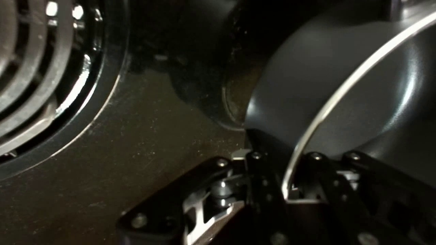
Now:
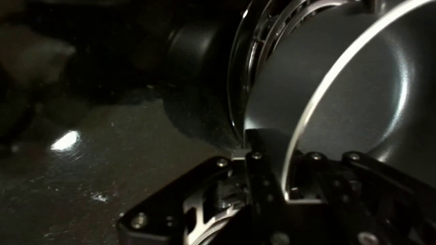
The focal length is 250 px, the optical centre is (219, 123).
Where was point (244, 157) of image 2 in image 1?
on the gripper
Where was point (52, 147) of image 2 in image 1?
hidden
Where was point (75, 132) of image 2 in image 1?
hidden
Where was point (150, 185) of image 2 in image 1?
hidden
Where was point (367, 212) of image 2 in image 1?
on the gripper
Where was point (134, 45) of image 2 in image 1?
hidden
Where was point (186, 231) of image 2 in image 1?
on the gripper
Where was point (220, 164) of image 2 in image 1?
on the gripper
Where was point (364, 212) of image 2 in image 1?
on the gripper
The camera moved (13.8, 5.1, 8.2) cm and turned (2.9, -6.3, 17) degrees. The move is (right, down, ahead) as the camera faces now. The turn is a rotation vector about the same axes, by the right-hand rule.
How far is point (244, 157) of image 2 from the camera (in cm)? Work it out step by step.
Match in image 1: it moves with the camera, so can't triangulate
Estimated depth ≈ 13.5 cm
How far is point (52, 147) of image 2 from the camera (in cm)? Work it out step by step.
Match in image 1: hidden, so can't triangulate
Estimated depth ≈ 17.4 cm
